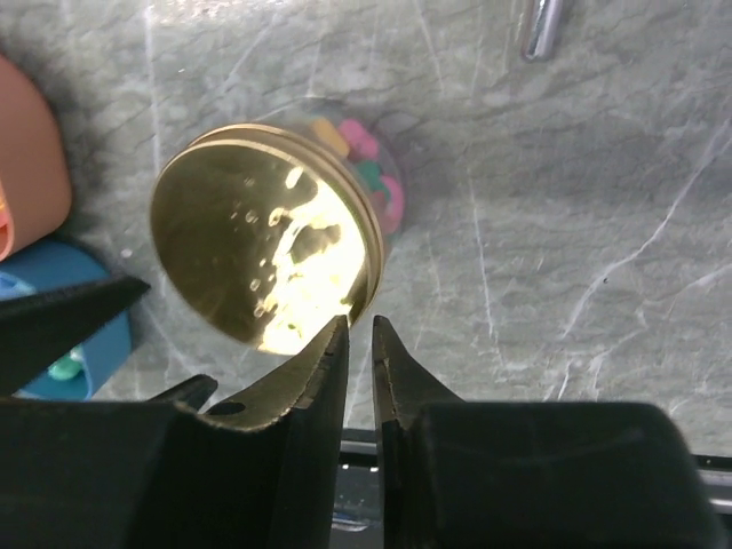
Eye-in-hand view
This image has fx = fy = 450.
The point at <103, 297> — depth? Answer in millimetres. 159 mm
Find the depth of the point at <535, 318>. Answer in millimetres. 218 mm
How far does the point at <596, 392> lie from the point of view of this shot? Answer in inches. 9.1 in
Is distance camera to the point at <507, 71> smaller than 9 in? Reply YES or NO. YES
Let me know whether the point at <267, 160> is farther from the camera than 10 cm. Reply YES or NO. YES
